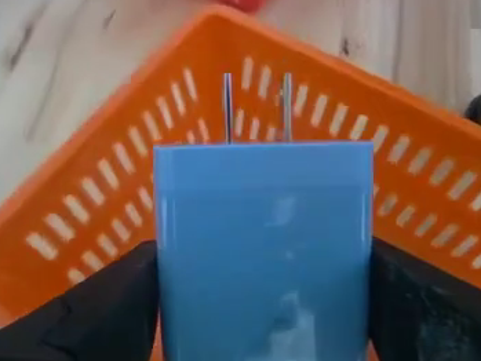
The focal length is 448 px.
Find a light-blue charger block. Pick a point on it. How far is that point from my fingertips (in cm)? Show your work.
Where the fingertips would meet: pixel (263, 260), depth: about 11.0 cm
Light-blue charger block: pixel (263, 276), depth: about 9.2 cm
Forward = object depth - fingertip depth = 9.2 - 11.0 = -1.8 cm
Right of the fingertips: about -0.2 cm
Down from the fingertips: about 0.0 cm
Distance = sqrt(forward^2 + right^2 + down^2) = sqrt((-1.8)^2 + (-0.2)^2 + 0.0^2) = 1.8 cm
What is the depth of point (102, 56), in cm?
21.4
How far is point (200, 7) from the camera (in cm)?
22.9
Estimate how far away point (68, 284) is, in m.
0.143
